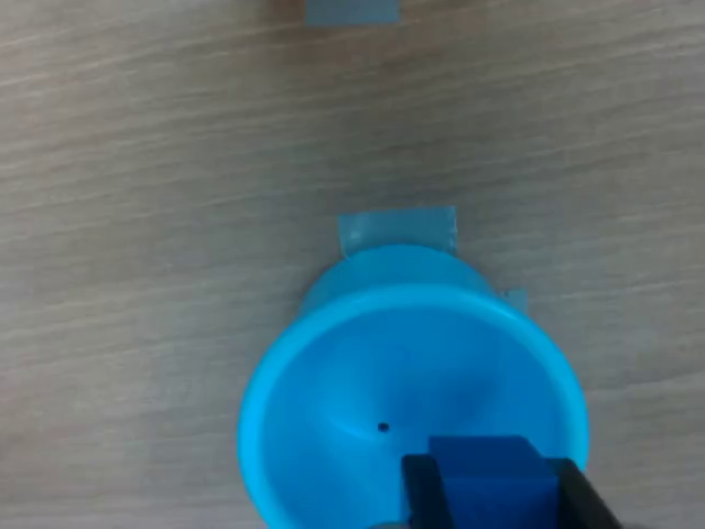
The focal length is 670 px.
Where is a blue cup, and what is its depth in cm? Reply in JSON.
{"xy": [402, 352], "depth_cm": 25.9}
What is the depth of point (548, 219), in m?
0.25
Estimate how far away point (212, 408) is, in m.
0.28
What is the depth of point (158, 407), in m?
0.28
